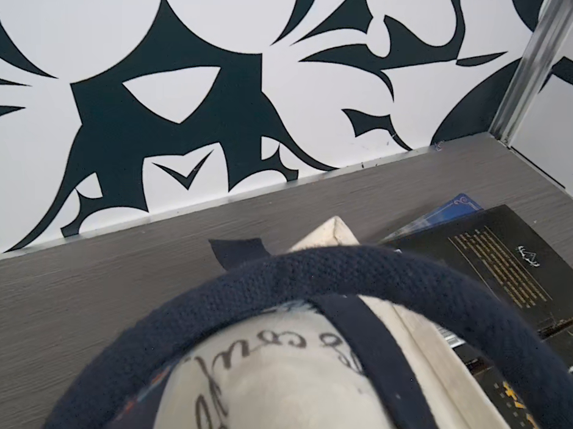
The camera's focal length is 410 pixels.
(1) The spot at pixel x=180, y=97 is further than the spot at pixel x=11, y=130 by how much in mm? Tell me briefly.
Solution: 72 millimetres, approximately.
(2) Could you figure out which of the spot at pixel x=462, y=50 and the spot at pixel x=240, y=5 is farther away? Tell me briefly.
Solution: Looks like the spot at pixel x=462, y=50.
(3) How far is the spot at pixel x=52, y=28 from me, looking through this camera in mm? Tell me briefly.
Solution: Looks like 418 millimetres.
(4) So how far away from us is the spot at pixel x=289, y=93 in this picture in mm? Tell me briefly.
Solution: Close to 591 millimetres.
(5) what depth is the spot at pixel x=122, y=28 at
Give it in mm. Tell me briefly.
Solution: Roughly 449 millimetres.
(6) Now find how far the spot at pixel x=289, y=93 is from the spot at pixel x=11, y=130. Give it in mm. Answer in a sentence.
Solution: They're about 351 millimetres apart.
